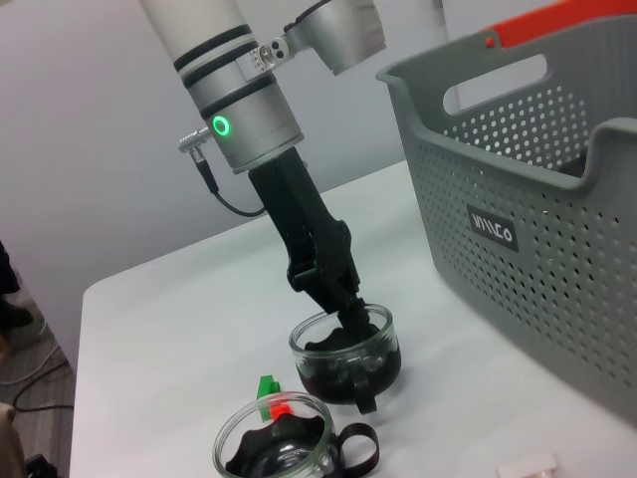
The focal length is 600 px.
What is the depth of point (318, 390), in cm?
42.6
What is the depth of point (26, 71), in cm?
77.6
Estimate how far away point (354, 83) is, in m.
0.876
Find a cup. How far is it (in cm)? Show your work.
Position in the image: (350, 375)
Edge pixels: (299, 374), (399, 350)
Size in pixels = sqrt((399 - 299)**2 + (374 - 350)**2) = 103 px
True size ~ 7.4 cm
Depth = focal length * true size / size in pixels = 600 * 7.4 / 103 = 43.1 cm
